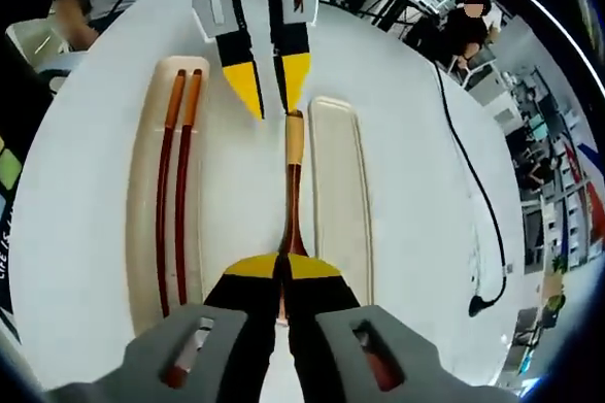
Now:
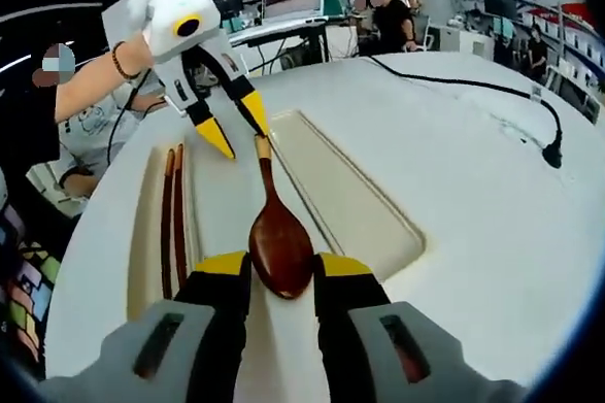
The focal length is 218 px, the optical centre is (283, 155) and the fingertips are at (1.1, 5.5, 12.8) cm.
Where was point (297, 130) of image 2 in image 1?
[341, 134]
